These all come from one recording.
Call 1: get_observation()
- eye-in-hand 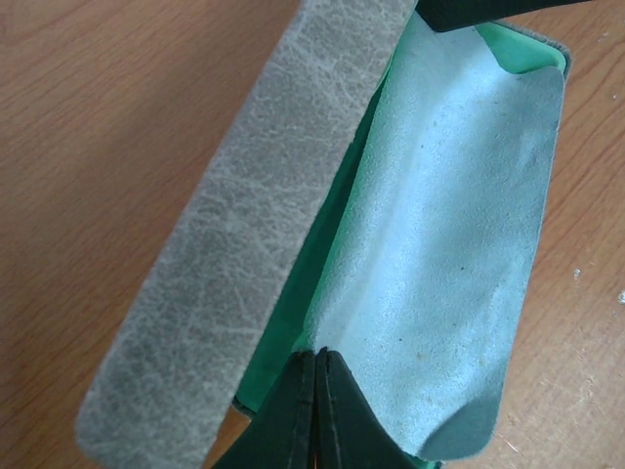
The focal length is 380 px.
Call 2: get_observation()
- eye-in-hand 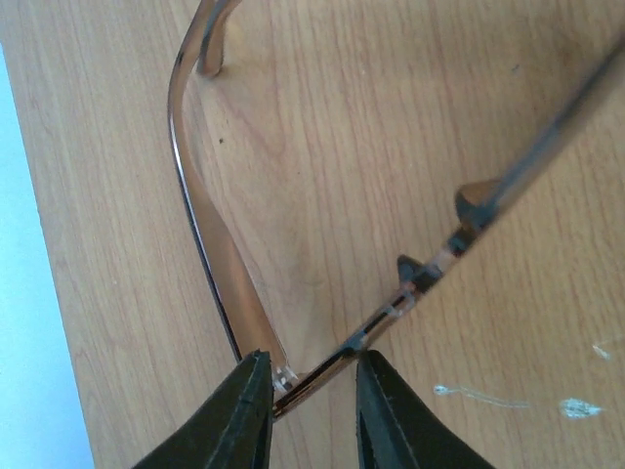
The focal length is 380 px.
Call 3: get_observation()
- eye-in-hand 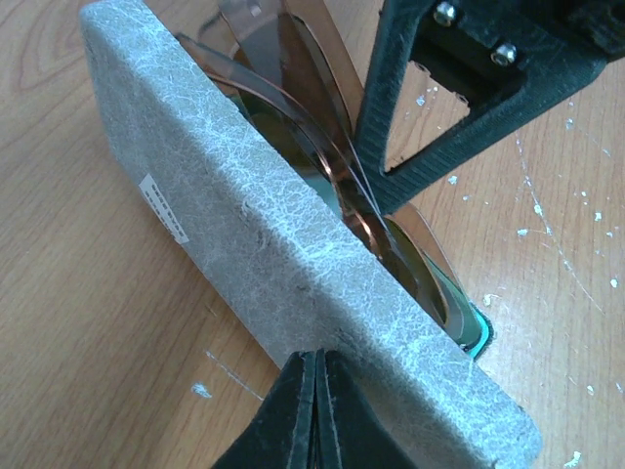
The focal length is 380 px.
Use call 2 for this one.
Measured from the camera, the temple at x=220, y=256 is 16.2 cm away.
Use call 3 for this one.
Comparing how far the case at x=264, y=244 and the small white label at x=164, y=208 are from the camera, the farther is the small white label.
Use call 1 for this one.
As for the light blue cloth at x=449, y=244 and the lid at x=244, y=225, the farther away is the light blue cloth.
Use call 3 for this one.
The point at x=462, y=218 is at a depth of 20.1 cm.
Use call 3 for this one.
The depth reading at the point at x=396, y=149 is 21.2 cm.
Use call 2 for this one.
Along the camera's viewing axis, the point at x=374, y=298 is 12.5 cm out.
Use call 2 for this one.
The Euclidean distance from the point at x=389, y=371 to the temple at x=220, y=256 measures 10.1 cm.
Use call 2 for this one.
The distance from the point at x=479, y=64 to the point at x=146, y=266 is 16.9 cm.
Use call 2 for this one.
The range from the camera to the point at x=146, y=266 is 19.4 cm.
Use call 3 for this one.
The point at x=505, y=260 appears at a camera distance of 19.5 cm.
